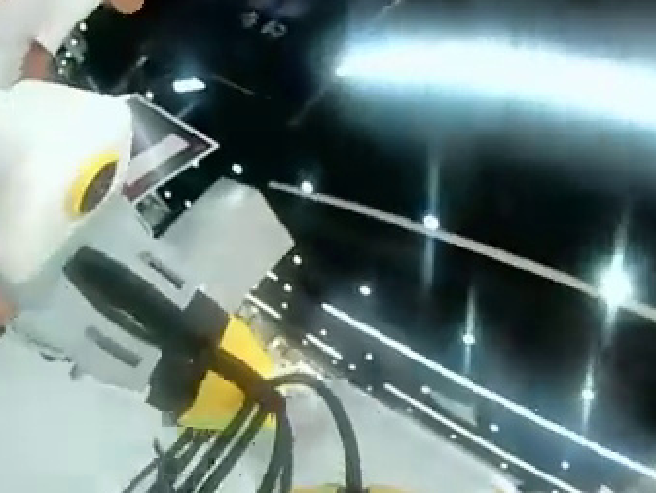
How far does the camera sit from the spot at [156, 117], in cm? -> around 82.4 cm
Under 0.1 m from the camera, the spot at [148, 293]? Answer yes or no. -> no
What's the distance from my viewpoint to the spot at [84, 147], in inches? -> around 4.5 in
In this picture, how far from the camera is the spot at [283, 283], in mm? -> around 5713 mm
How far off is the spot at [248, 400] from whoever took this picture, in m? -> around 0.178 m
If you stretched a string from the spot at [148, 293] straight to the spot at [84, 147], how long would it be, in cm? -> around 8.4 cm
